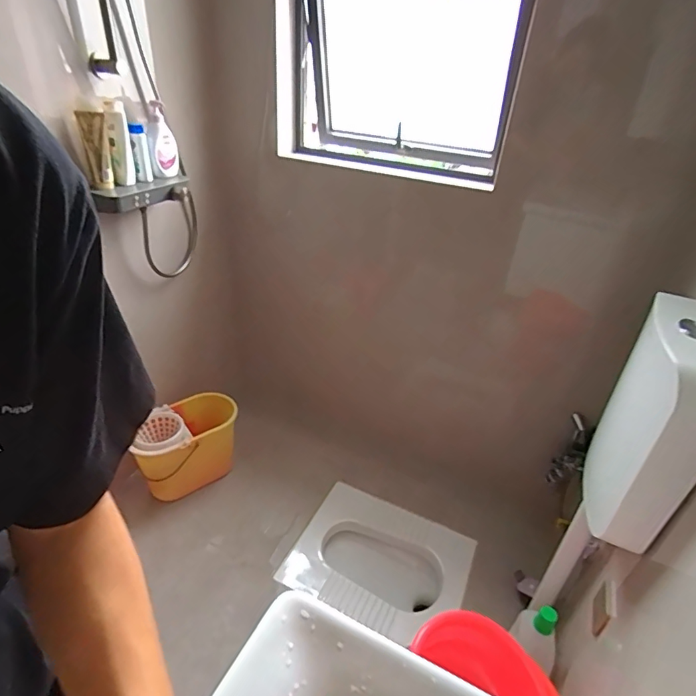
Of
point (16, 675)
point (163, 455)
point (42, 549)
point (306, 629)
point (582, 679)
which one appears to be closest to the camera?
point (42, 549)

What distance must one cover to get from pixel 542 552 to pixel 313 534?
2.607 ft

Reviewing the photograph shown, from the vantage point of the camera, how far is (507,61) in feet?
4.519

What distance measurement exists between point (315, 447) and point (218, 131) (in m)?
1.375

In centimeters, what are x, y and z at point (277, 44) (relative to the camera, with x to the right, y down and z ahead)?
(-22.5, -96.6, 142.5)

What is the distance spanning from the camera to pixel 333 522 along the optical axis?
1702 millimetres

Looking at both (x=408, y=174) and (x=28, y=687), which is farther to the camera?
(x=408, y=174)

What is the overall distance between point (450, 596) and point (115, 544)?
56.29 inches

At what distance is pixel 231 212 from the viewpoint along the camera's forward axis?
179.4cm

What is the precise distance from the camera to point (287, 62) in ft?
4.840

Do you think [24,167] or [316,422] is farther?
[316,422]

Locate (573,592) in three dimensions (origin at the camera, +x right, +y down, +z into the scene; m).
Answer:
(0.585, 0.635, 1.161)

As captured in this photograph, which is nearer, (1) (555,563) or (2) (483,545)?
(1) (555,563)

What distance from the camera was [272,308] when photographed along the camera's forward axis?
2.030 meters

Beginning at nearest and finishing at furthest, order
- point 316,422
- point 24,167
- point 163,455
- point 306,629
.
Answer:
point 24,167, point 306,629, point 163,455, point 316,422

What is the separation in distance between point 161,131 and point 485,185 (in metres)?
0.981

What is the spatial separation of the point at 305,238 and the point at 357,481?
3.564 ft

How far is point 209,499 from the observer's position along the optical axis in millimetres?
1668

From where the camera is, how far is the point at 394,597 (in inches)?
59.09

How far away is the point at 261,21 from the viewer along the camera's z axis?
139.7 centimetres

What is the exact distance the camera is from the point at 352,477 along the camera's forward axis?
79.90 inches

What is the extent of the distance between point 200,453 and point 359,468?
0.785 metres

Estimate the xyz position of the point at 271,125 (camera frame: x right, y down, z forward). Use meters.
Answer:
(-0.268, -0.782, 1.574)
